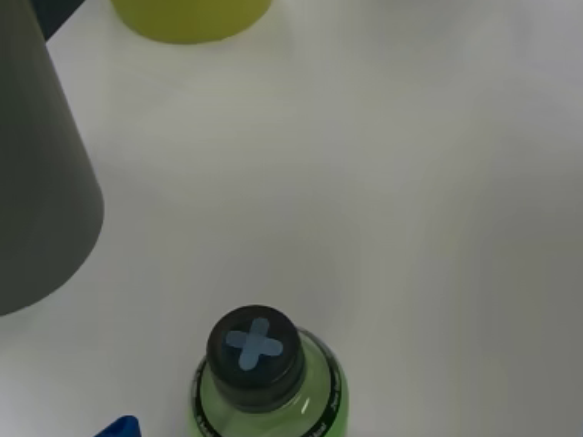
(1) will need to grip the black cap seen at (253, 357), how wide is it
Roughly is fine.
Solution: roughly 3 cm
